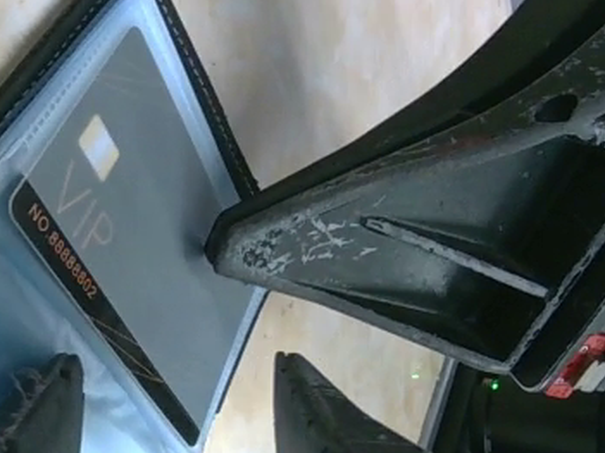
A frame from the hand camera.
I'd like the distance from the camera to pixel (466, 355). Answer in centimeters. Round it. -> That's 19 centimeters.
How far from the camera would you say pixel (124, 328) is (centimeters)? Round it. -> It's roughly 15 centimeters from the lens.
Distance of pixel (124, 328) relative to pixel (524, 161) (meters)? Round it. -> Approximately 0.10 meters.
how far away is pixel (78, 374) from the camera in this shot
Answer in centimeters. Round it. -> The depth is 14 centimeters.
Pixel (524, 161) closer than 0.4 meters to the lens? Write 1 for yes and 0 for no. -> 1
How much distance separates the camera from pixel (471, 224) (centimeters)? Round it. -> Maybe 19 centimeters.
